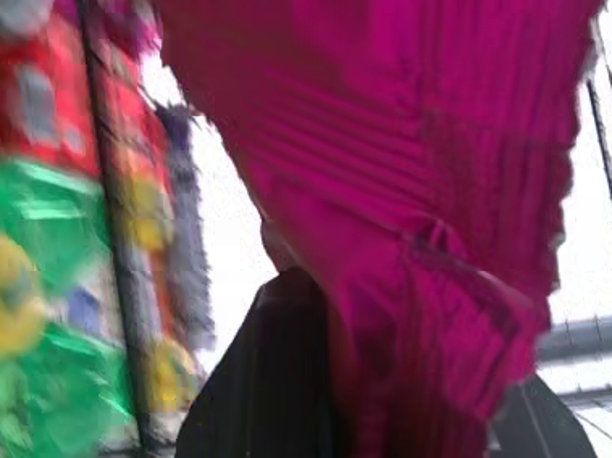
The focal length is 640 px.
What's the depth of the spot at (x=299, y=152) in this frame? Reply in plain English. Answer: I'd estimate 2.6 inches.
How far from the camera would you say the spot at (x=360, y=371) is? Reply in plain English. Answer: I'd estimate 2.6 inches.
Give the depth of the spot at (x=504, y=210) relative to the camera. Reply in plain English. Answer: That's 2.5 inches.
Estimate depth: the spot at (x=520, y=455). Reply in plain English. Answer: Close to 2.4 inches.
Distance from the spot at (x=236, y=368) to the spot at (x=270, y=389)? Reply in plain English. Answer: It's about 0.2 inches.
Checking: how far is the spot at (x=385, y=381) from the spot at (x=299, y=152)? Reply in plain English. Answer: Roughly 1.0 inches.
